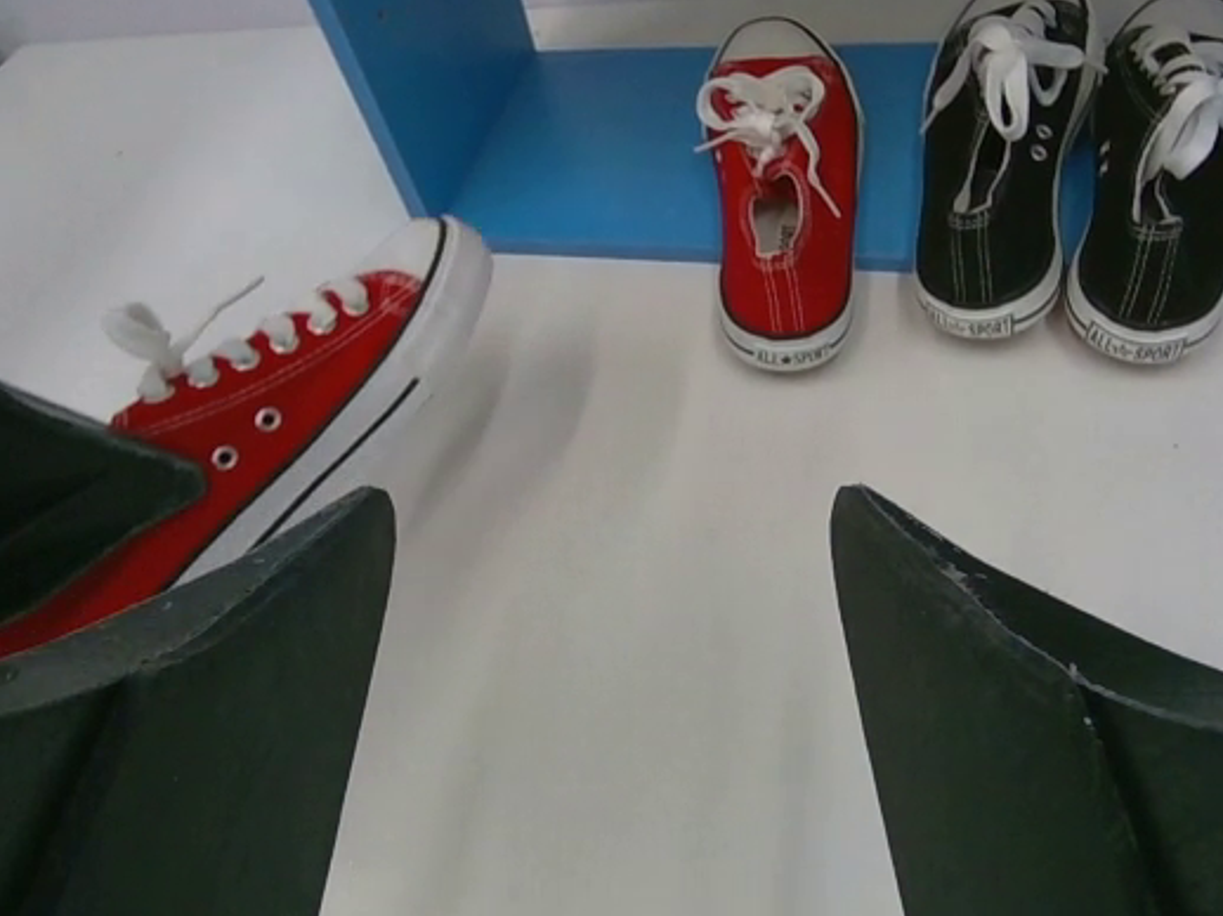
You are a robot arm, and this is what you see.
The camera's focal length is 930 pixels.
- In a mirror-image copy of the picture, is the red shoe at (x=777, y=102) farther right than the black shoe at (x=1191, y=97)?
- Yes
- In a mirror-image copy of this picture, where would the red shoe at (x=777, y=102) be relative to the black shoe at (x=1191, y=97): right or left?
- Right
